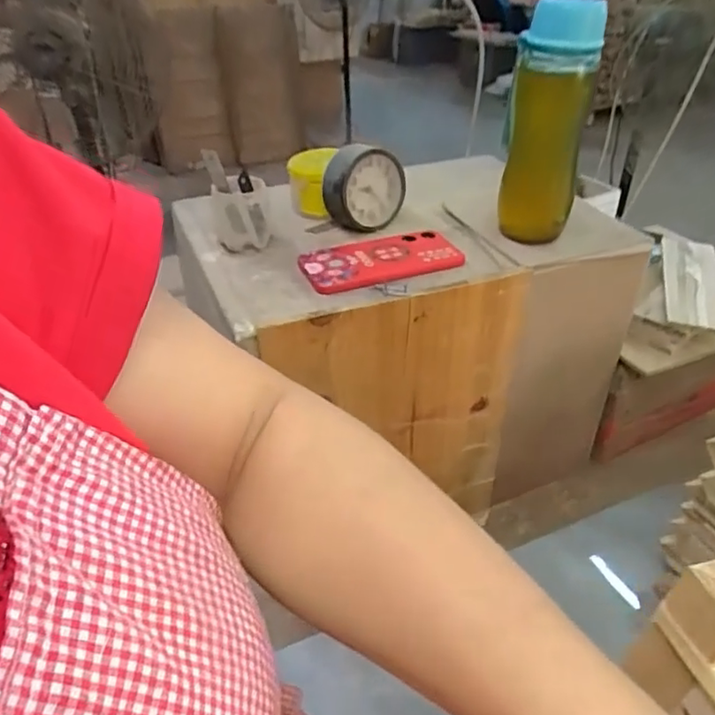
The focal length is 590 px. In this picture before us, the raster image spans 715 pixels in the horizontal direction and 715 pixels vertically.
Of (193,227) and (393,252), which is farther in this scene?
(193,227)

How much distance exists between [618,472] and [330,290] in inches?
21.16

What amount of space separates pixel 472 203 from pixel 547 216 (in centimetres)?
12.2

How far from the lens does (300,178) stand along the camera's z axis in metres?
0.709

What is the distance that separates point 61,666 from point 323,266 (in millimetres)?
483

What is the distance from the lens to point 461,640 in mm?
201

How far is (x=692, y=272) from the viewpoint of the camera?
33.58 inches

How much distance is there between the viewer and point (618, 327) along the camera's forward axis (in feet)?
2.346

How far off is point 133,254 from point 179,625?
12.7 cm

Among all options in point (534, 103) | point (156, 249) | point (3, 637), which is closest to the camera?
point (3, 637)

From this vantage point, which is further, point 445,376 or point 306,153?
point 306,153

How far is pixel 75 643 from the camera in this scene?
0.150m

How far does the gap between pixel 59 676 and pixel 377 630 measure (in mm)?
112

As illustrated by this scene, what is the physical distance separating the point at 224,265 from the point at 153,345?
0.399 m

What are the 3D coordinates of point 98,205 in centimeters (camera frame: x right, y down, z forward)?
(-9.5, -5.6, 21.8)

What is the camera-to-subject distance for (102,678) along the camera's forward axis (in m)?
0.151

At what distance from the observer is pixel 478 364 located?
636mm

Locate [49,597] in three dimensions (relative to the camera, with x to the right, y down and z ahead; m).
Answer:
(-0.076, 0.059, 0.151)

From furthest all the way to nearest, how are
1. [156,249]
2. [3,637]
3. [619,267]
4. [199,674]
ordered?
[619,267], [156,249], [199,674], [3,637]

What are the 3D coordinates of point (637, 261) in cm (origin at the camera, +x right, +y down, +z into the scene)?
(31.5, -10.9, 65.9)

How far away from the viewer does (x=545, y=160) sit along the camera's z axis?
619mm

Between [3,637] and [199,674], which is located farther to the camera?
[199,674]

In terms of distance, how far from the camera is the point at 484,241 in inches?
26.00
